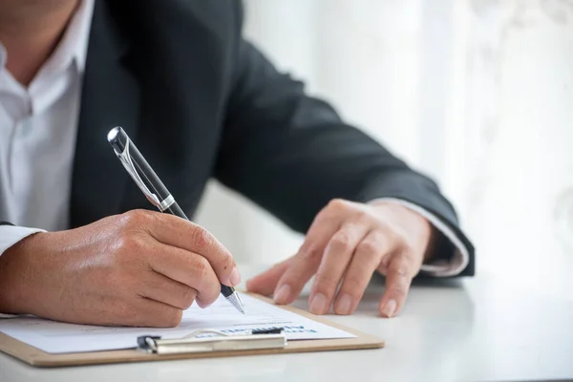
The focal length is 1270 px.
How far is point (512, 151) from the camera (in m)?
1.117
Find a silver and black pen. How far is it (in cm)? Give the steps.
Location: (155, 188)
Opposite edges: (111, 131), (243, 312)
Apparent size = √((243 - 111)² + (312 - 131)²) = 224 px
Actual size ≈ 13.3 cm
Depth = focal length × actual size / apparent size = 1270 × 13.3 / 224 = 75.4 cm
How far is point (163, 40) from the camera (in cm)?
105.5
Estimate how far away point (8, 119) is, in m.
0.999
